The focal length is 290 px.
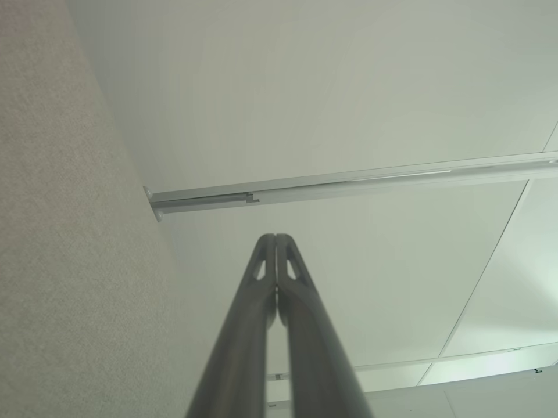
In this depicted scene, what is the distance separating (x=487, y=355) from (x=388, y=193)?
1.097 m

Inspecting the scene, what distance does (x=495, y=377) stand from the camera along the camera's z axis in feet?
4.545

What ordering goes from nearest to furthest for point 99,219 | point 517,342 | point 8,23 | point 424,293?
point 8,23 → point 99,219 → point 424,293 → point 517,342

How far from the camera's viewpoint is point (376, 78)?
56.9 centimetres

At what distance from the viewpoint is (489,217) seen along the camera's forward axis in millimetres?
811

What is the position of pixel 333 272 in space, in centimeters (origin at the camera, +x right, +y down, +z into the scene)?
(17.4, 20.4, 91.9)

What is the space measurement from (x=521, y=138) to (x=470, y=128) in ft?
0.467

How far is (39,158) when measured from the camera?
7.77 inches

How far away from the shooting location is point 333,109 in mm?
605

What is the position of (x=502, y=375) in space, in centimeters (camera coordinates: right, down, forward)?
(111.4, 83.5, 138.7)

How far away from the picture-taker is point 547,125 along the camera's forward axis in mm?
641

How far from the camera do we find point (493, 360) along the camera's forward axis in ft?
4.319

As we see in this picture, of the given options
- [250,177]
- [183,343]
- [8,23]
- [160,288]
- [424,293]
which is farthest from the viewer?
[424,293]

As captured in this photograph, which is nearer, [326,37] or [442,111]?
[326,37]

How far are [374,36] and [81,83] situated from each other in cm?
49.2

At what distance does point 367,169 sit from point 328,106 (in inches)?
7.60

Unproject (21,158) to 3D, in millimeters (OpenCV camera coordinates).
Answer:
(-169, -33, 181)

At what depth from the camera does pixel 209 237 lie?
2.679 feet

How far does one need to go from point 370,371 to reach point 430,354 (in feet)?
0.903

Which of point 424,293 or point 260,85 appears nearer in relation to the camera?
point 260,85

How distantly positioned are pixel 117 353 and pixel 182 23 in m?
0.511

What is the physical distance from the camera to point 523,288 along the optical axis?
3.318 feet

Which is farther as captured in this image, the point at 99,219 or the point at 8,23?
the point at 99,219
